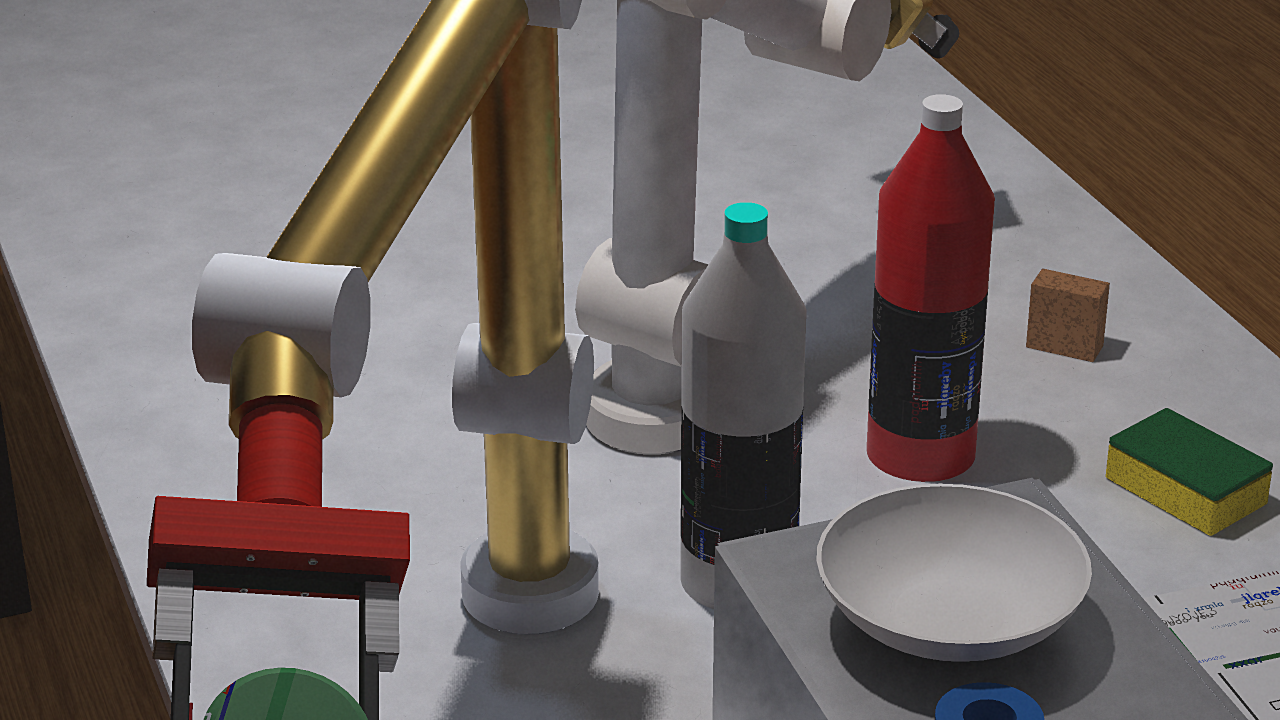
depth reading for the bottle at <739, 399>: 1.85m
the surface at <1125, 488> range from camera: 2.08m
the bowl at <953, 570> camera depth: 1.71m
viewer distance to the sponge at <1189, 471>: 2.03m
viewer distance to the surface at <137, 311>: 2.32m
